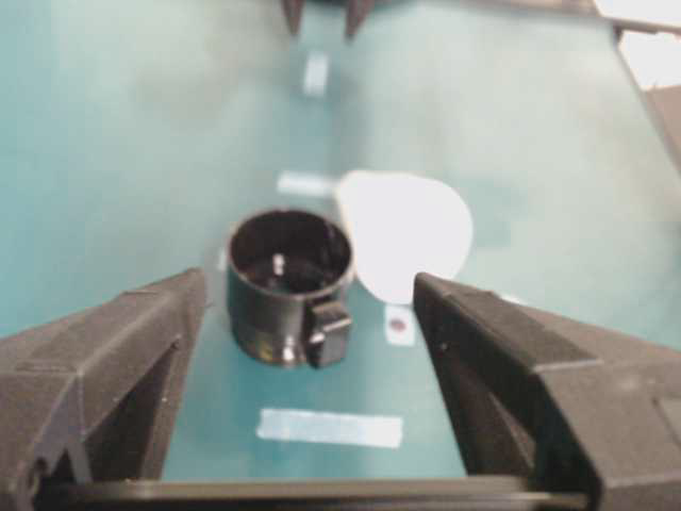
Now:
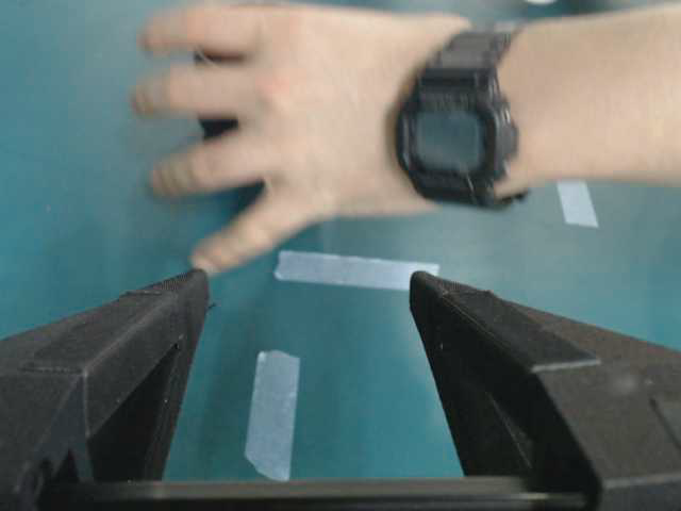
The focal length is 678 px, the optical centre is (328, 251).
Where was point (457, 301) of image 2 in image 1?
on the gripper
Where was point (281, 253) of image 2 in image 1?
[263, 411]
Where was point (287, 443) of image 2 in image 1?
out of view
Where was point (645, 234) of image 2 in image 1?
hidden
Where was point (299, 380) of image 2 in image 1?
out of view
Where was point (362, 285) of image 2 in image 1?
[334, 441]
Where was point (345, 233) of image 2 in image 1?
[319, 389]
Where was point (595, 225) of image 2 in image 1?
hidden
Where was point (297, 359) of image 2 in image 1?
out of view
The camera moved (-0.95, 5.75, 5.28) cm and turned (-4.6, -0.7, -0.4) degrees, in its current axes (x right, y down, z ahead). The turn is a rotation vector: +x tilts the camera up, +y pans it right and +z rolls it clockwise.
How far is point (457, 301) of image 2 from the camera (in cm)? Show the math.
Same point in image 1: it moves with the camera, so can't triangulate
Depth by eye ≈ 12.0 cm
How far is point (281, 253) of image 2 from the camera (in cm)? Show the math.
Same point in image 1: (263, 411)
Lens distortion: small
Without the rotation = (263, 411) rotated by (4.6, 0.7, 0.4) degrees = (271, 354)
Parallax in y = 354 − 253 = 101 px
Pixels from centre = 354 − 251 = 103 px
Depth = (focal length × move down − pixels from centre × move ahead) / parallax = (678 × 5.75 − 103 × 5.28) / 101 = (3898.5 − 543.84) / 101 = 3354.66 / 101 = 33.2 cm
